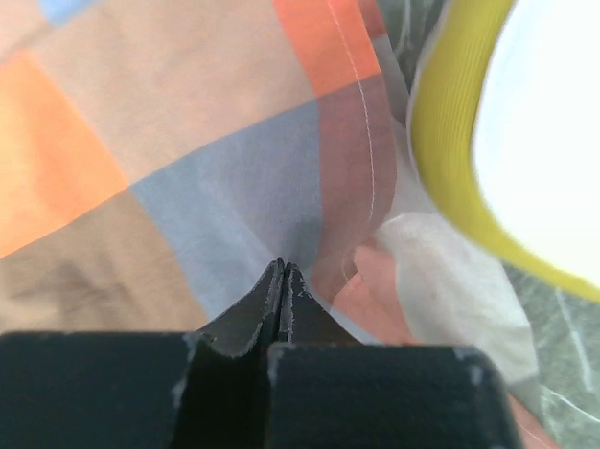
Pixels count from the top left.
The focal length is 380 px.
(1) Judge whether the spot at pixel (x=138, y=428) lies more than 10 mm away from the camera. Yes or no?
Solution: Yes
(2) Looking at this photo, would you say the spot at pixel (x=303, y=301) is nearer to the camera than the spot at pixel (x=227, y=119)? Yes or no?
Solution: Yes
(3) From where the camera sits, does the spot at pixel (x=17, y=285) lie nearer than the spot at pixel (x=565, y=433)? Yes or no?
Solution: Yes
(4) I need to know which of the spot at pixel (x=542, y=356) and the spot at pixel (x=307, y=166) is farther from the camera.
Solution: spot at pixel (x=542, y=356)
